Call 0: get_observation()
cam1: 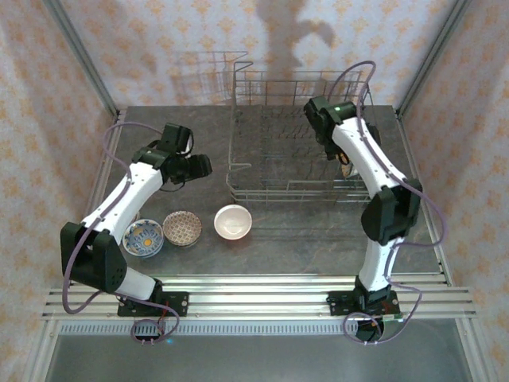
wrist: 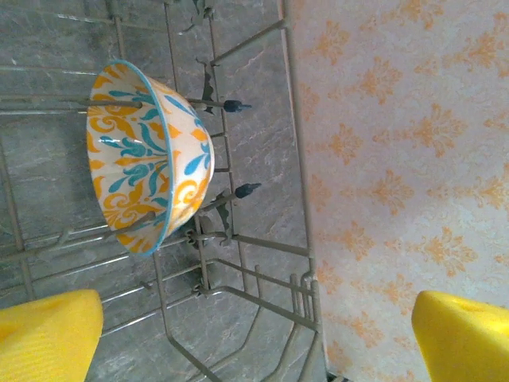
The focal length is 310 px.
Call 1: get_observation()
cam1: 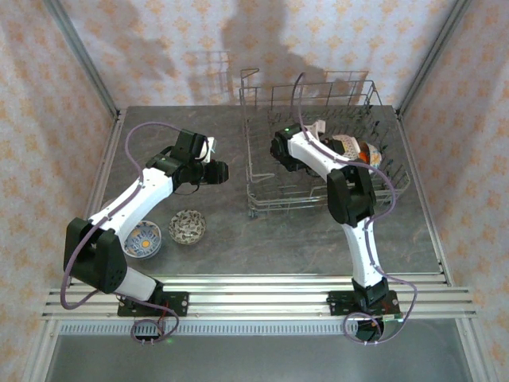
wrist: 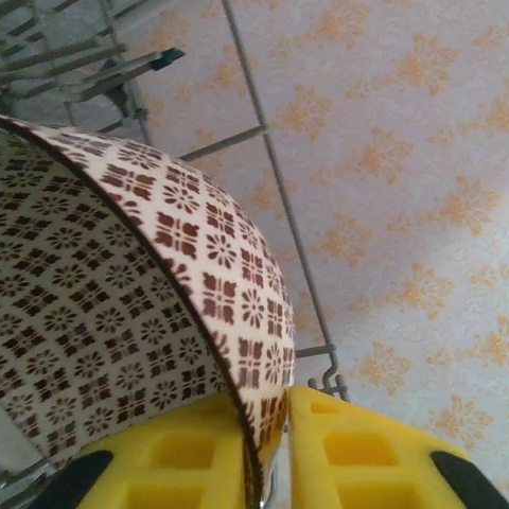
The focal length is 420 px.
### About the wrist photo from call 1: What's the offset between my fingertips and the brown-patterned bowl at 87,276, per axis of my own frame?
62 mm to the left, 5 mm up, 51 mm forward

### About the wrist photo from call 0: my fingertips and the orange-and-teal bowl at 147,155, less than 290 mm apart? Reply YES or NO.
YES

